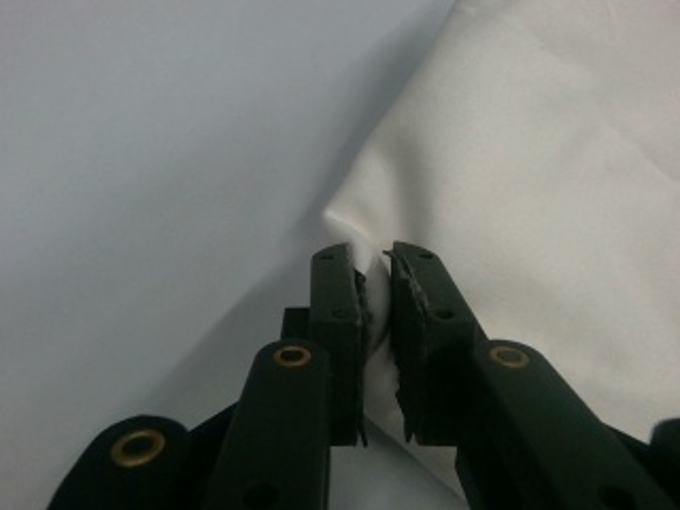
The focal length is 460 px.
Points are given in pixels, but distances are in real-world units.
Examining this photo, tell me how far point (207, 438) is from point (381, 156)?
57 mm

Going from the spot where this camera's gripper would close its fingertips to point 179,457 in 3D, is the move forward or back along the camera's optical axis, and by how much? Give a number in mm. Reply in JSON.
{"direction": "back", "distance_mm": 58}

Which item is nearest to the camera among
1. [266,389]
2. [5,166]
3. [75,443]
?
[266,389]

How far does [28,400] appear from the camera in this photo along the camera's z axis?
0.102 m

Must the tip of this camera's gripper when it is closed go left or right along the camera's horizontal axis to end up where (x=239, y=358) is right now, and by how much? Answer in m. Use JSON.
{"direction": "left", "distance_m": 0.033}

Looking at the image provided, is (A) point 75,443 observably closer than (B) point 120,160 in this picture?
Yes

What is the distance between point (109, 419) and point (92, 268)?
0.126 feet

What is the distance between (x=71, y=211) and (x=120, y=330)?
3.8 cm

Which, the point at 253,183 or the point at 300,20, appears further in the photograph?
the point at 300,20

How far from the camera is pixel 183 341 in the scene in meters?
0.111

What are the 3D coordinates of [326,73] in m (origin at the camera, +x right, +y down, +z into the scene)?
(-0.005, -0.061, 0.153)

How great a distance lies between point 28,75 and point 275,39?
0.079 meters

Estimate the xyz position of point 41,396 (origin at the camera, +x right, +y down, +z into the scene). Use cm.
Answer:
(-6.8, 3.2, 10.3)

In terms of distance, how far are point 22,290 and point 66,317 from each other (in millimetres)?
14

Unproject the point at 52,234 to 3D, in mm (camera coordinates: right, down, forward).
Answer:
(-76, -5, 119)

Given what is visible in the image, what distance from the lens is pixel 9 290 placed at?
11.2cm

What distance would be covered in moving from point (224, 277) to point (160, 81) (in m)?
0.071

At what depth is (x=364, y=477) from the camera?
102 mm

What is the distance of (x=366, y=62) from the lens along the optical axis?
15.7 cm

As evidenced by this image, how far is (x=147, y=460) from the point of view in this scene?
0.176 feet

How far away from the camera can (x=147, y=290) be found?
0.116 metres

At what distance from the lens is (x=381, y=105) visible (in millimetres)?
150

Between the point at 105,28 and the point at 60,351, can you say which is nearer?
the point at 60,351

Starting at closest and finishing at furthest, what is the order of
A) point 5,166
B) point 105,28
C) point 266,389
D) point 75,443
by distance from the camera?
point 266,389 → point 75,443 → point 5,166 → point 105,28

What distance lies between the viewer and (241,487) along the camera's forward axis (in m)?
0.048

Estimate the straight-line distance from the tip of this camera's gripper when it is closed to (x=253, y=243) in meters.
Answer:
0.035

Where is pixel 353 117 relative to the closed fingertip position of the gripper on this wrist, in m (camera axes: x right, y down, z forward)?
(-0.004, -0.050, 0.034)
